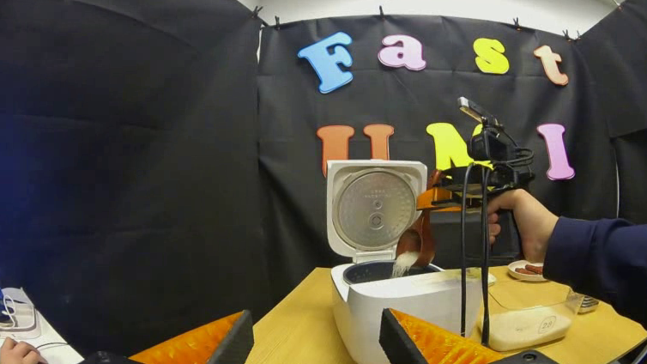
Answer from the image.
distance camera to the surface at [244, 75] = 1023 mm.
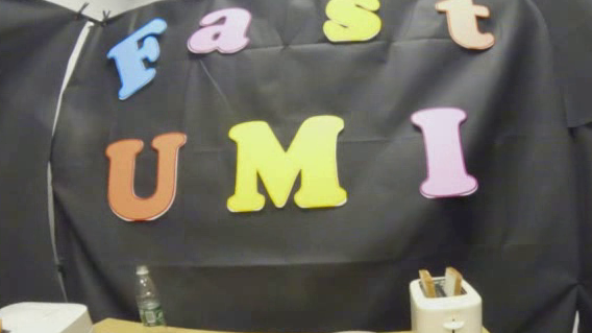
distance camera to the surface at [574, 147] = 759 mm.
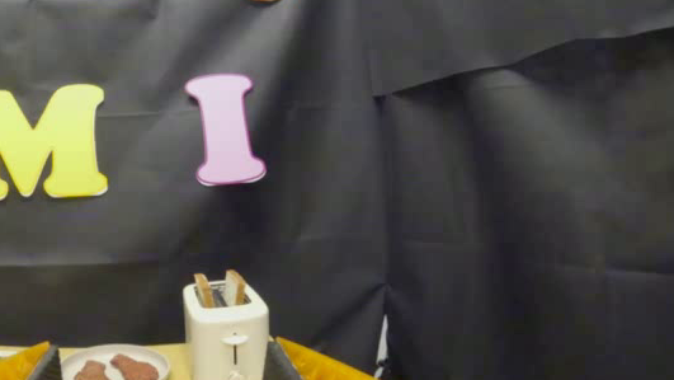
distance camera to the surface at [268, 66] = 989 mm.
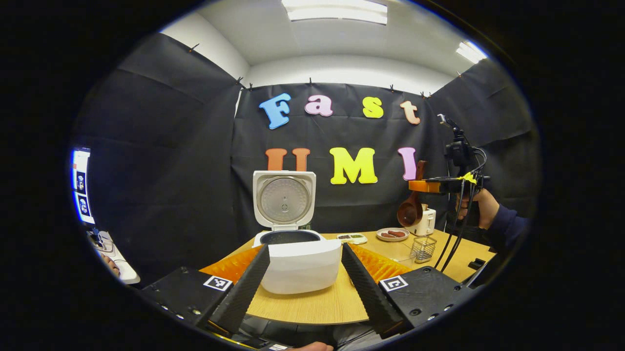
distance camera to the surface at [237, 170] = 984 mm.
